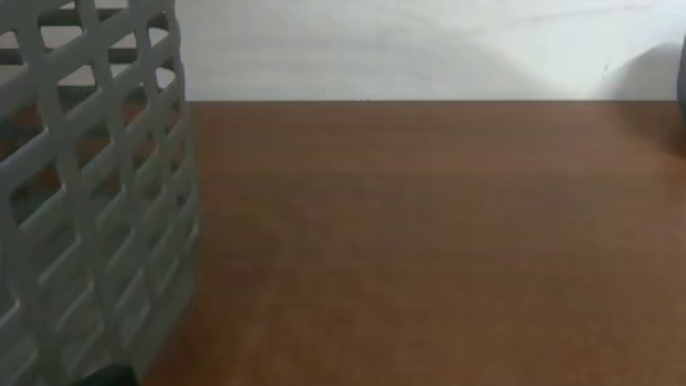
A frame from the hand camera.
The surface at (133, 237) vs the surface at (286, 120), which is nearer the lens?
surface at (133, 237)

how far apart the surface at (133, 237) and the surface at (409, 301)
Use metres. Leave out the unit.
0.158

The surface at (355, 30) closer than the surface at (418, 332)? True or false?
False

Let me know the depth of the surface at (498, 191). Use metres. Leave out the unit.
0.459

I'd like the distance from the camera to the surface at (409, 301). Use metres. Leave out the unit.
0.367

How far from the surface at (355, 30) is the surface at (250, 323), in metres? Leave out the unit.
0.339

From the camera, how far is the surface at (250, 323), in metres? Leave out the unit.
0.371

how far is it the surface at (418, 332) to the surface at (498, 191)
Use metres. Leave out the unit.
0.161

